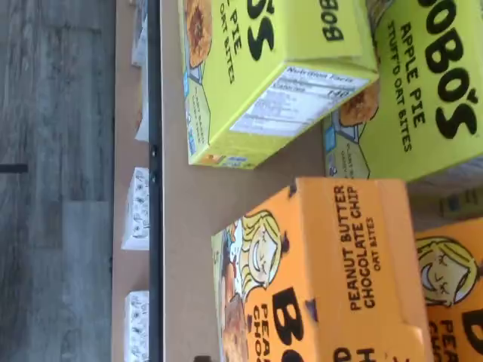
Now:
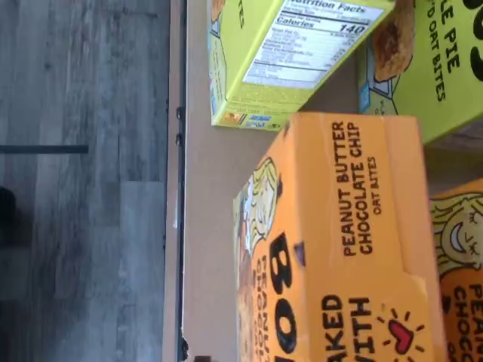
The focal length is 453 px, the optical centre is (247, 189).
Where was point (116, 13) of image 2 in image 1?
[58, 28]
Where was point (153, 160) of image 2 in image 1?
[98, 179]
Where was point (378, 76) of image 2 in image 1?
[344, 121]
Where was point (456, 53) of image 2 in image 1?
[422, 111]
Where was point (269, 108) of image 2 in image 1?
[247, 152]
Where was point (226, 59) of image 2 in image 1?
[211, 107]
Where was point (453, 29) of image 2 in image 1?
[419, 88]
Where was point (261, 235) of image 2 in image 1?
[259, 283]
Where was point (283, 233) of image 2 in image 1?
[291, 288]
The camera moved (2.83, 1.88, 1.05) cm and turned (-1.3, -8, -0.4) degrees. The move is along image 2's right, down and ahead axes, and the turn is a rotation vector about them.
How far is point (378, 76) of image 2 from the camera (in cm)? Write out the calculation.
Match in image 1: (344, 121)
Lens distortion: small
Without the rotation = (344, 121) rotated by (1.3, 8, 0.4) degrees = (414, 108)
Shift in x = 414 - 378 = 36 px
Pixels from centre = 414 - 247 = 167 px
Depth = (focal length × move right - pixels from centre × move ahead) / shift = (453 × 2.83 - 167 × 1.05) / 36 = (1281.99 - 175.35) / 36 = 1106.64 / 36 = 30.7 cm
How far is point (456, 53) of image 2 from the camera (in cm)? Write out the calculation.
Match in image 1: (422, 111)
Lens distortion: small
Without the rotation = (422, 111) rotated by (1.3, 8, 0.4) degrees = (501, 96)
Shift in x = 501 - 456 = 45 px
Pixels from centre = 501 - 247 = 254 px
Depth = (focal length × move right - pixels from centre × move ahead) / shift = (453 × 2.83 - 254 × 1.05) / 45 = (1281.99 - 266.7) / 45 = 1015.29 / 45 = 22.6 cm
